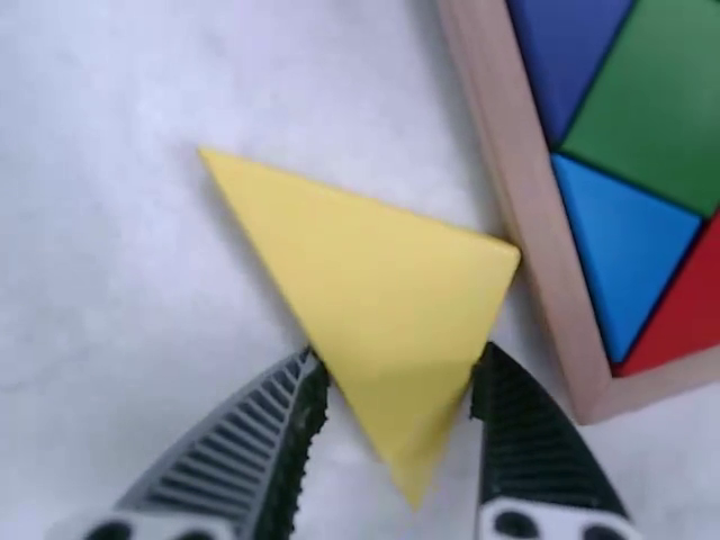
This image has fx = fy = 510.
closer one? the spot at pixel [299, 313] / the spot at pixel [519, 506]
The spot at pixel [519, 506] is closer to the camera.
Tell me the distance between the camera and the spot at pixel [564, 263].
Its depth is about 11.6 cm.
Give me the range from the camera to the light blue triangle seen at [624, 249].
Somewhere near 11.3 cm.
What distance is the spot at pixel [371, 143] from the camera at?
It's about 11.8 cm away.
